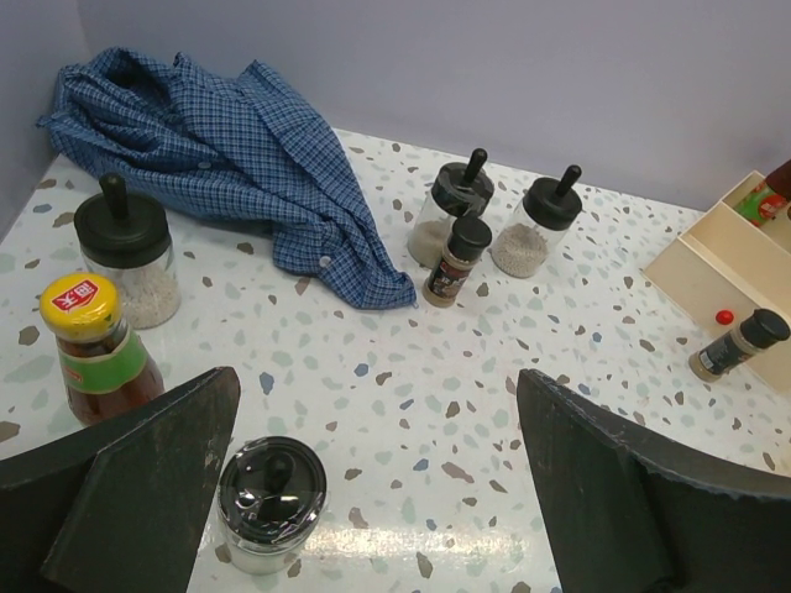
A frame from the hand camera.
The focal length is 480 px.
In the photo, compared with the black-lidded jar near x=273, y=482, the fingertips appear higher.
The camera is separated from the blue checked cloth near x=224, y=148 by 19.3 in.
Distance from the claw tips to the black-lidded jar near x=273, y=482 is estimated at 6.3 in.
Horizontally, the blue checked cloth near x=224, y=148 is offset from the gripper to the left.
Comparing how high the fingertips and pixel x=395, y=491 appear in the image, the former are higher.
